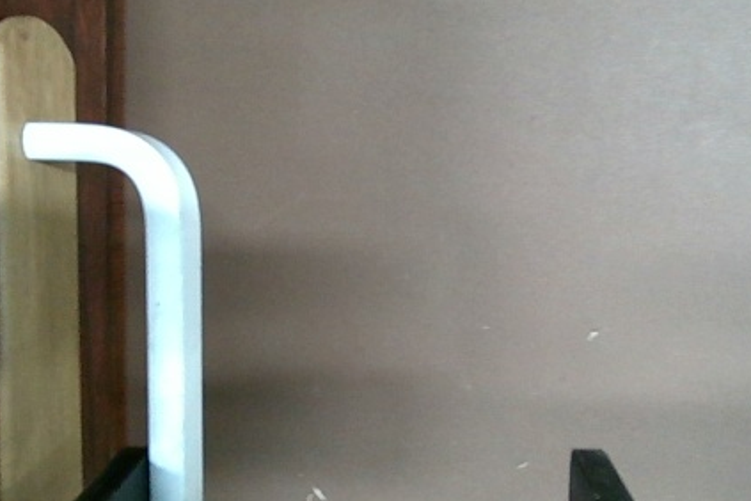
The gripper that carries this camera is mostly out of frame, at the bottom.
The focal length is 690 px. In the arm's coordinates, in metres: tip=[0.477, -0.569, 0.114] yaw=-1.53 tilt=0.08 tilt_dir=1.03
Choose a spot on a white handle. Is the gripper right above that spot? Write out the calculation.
White handle: at (158, 174)
Going straight down, the gripper lands at: (405, 363)
Offset right in the picture: about -0.037 m
Offset up in the picture: about 0.075 m
Picture right, in the arm's axes = (cos(yaw), sin(yaw)) = (cos(-1.53), sin(-1.53)) = (0.041, -0.999)
Picture up, in the arm's axes = (-sin(yaw), cos(yaw)) = (0.999, 0.041)
Move = offset right * picture right + offset up * picture up = -0.037 * (0.041, -0.999) + 0.075 * (0.999, 0.041) = (0.073, 0.040) m
New position = tip + move = (0.477, -0.569) + (0.073, 0.040) = (0.550, -0.529) m
Length of the move = sqrt(0.073^2 + 0.040^2) = 0.083 m
Lined up (within 0.02 m)? 0.083 >= 0.02, so no
